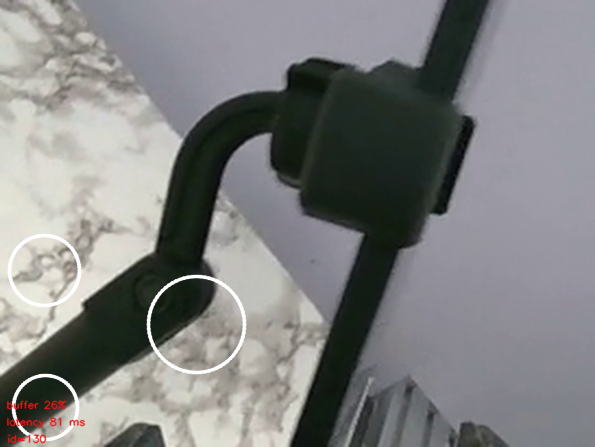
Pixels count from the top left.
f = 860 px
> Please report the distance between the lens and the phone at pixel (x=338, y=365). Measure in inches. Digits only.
6.1
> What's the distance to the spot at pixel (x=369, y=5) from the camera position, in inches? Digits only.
24.0
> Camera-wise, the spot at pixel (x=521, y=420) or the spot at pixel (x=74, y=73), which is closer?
spot at pixel (x=74, y=73)
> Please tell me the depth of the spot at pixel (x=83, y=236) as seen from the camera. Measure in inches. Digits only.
18.1
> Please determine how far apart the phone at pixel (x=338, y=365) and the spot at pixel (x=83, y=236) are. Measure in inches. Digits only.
12.9
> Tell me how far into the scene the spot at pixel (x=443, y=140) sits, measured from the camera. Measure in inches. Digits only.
5.6
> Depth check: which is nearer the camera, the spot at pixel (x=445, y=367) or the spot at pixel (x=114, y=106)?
spot at pixel (x=114, y=106)
